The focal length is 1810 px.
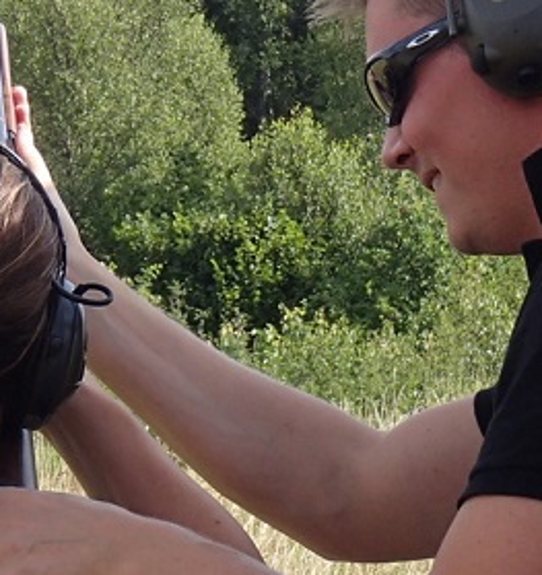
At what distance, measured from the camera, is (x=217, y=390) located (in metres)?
2.63

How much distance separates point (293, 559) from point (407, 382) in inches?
807

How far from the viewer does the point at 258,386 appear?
2.66 meters

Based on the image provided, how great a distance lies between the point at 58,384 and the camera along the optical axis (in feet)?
5.73

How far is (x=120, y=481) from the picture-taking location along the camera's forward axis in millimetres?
2065

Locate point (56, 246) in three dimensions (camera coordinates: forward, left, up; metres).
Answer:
(1.72, 0.20, 0.04)

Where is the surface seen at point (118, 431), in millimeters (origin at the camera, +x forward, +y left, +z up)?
(2064, 174, -165)

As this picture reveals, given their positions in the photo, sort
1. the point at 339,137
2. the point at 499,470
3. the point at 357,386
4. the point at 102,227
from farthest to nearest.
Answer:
the point at 339,137 > the point at 102,227 > the point at 357,386 > the point at 499,470

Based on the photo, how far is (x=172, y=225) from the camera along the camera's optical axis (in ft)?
134

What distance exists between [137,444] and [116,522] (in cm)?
35

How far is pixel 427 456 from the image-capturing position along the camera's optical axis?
2.49 m

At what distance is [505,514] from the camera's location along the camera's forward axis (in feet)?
5.07

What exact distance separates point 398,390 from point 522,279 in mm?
11221

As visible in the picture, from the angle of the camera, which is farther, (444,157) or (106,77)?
(106,77)

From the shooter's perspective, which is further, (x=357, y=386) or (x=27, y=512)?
(x=357, y=386)

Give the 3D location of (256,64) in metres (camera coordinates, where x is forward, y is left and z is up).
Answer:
(61.33, 0.49, 7.54)

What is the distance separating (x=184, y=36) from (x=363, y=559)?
4931 cm

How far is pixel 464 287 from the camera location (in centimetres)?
3540

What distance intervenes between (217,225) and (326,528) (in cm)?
3677

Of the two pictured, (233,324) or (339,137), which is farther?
(339,137)

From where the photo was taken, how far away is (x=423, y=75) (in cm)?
198

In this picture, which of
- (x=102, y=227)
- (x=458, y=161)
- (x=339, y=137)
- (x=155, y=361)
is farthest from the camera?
(x=339, y=137)

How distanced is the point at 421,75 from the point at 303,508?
822 mm
